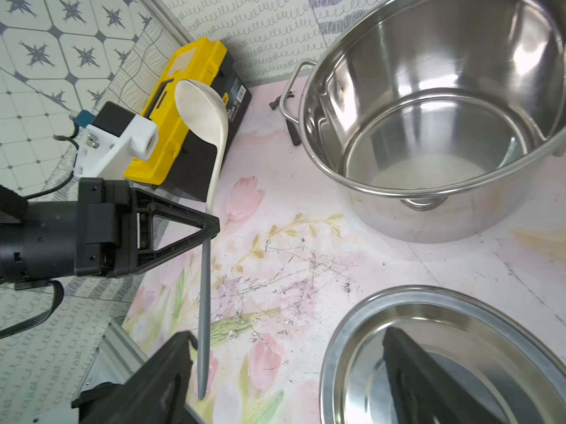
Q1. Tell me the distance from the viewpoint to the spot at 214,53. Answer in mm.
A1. It's 551 mm away.

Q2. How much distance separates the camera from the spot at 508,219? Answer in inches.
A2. Approximately 11.5 in.

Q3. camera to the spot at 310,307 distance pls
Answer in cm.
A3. The depth is 37.9 cm.

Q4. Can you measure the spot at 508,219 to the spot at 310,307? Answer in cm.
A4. 28.4 cm

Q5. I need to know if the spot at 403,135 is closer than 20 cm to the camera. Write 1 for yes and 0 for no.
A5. 0

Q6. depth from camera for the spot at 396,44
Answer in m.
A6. Around 0.335 m.

